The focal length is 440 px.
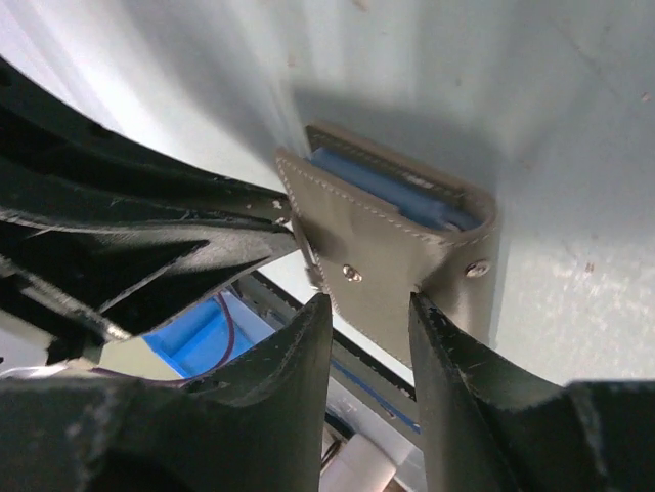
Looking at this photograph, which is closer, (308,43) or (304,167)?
(308,43)

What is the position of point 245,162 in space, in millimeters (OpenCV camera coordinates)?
(-39, -40, 219)

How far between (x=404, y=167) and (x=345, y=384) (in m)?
0.32

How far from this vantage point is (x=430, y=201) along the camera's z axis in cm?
11.7

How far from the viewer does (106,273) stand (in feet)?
0.58

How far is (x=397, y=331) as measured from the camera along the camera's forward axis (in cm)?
17.1

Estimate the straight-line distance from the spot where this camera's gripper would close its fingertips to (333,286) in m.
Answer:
0.05

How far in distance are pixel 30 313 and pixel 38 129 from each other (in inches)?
2.57

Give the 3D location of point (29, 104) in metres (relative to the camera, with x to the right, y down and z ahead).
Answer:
(-0.102, -0.049, 0.162)

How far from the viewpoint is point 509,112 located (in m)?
0.09

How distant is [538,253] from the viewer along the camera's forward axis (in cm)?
11.1

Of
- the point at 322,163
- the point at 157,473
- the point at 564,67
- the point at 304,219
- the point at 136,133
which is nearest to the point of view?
the point at 157,473

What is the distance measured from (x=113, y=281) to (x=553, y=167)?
0.520 ft

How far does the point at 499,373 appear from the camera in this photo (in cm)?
7.7

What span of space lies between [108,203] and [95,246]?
21 millimetres

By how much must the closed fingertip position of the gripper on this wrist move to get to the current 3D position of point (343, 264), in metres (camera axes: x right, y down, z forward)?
(-0.008, -0.011, 0.019)

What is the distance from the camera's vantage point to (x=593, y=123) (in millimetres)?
76

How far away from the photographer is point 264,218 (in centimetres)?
17.7

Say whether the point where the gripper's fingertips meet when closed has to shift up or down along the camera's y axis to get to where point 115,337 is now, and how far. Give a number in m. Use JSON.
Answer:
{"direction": "down", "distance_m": 0.020}

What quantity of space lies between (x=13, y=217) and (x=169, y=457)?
0.428 ft

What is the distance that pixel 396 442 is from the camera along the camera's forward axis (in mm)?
475

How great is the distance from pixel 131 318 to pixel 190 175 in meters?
0.06

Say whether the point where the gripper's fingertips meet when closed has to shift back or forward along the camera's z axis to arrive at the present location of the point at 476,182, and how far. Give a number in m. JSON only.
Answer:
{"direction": "back", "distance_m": 0.039}

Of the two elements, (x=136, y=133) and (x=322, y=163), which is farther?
(x=136, y=133)

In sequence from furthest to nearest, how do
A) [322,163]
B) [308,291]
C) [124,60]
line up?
[308,291] > [124,60] > [322,163]

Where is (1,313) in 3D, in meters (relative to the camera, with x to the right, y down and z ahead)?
(-0.111, 0.023, 0.161)

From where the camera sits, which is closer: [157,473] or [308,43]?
[157,473]
